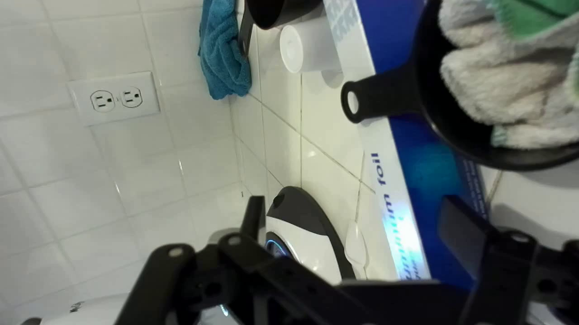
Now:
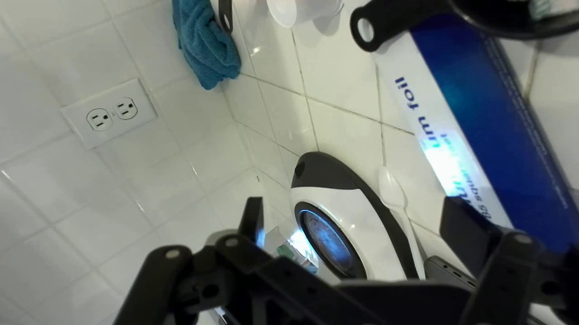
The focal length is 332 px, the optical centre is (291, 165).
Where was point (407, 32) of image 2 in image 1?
[386, 118]
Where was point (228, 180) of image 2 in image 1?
[212, 188]
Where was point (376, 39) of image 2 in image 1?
[359, 114]
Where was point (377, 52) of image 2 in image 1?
[361, 124]
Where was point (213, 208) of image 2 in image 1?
[190, 212]
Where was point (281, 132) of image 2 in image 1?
[272, 159]
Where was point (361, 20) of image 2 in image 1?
[350, 93]
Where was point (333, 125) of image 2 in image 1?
[318, 169]
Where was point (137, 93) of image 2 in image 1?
[146, 86]
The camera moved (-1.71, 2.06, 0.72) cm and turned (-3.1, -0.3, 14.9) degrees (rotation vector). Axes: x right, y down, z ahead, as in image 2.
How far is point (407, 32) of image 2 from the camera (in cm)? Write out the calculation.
Match in image 1: (386, 118)
Lens distortion: small
Without the rotation = (386, 118) rotated by (3.1, 0.3, -14.9) degrees = (371, 76)
Shift in y = 76 − 32 = 44 px
Pixels from centre = 76 − 165 = -89 px
Depth = (focal length × move down − pixels from centre × move ahead) / shift = (332 × 2.06 − (-89) × 0.72) / 44 = (683.92 − (-64.08)) / 44 = 748 / 44 = 17.0 cm
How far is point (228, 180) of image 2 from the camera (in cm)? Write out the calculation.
Match in image 1: (212, 188)
Lens distortion: small
Without the rotation = (212, 188) rotated by (3.1, 0.3, -14.9) degrees = (220, 189)
Shift in y = 189 − 180 = 9 px, too small to triangulate
Depth by eye ≈ 69.9 cm
